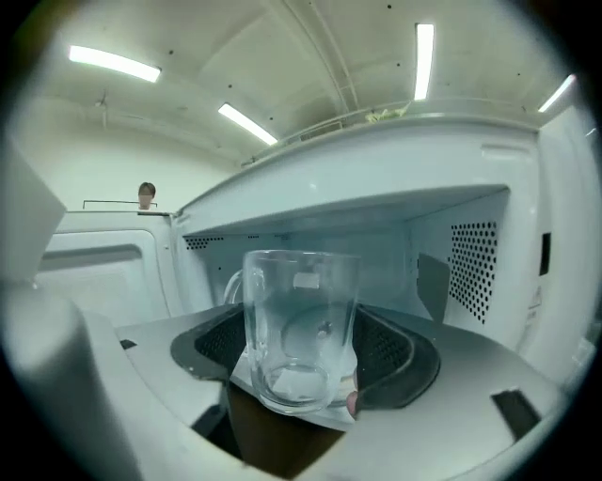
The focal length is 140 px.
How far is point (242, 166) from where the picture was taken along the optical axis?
3.58 metres

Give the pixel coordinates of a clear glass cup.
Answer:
(298,329)

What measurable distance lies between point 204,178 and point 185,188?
50.5 cm

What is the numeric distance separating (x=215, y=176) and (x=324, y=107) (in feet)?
9.16

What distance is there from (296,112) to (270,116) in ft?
1.77

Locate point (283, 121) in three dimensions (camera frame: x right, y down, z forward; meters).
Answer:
(-0.377, -2.485, 2.520)

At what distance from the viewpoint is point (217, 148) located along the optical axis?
245.6cm

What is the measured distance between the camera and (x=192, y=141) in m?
2.19

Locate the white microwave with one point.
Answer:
[490, 187]

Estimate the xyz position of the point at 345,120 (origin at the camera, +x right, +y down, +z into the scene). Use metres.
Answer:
(0.879, -2.340, 2.287)

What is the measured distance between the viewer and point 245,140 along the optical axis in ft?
9.35

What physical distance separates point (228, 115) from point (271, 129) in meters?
1.36

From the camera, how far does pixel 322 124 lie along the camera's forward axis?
2.15 metres

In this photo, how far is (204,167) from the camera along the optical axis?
8.614ft

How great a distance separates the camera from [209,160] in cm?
270.3

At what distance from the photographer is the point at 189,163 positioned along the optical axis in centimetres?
230.1
